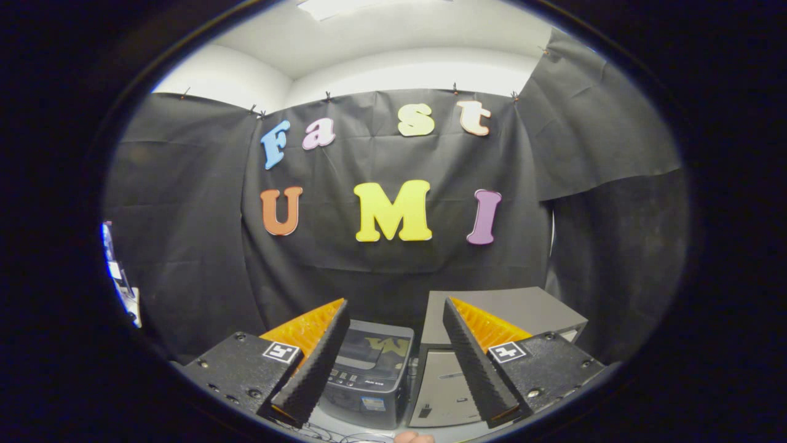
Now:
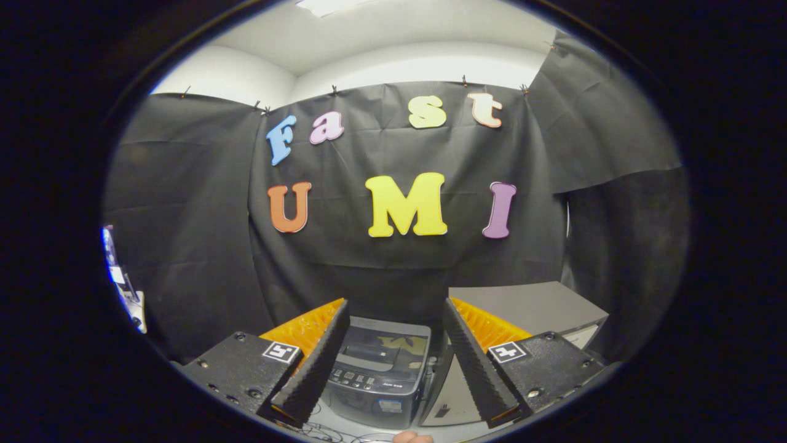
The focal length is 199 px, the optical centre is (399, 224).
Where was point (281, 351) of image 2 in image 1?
on the gripper
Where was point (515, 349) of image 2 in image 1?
on the gripper
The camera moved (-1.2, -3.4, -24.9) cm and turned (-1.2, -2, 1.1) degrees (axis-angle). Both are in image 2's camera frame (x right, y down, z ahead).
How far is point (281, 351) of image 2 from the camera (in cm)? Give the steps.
Same point in image 1: it moves with the camera, so can't triangulate
Depth ≈ 5.9 cm
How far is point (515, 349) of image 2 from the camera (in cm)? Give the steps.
Same point in image 1: it moves with the camera, so can't triangulate
Depth ≈ 6.1 cm
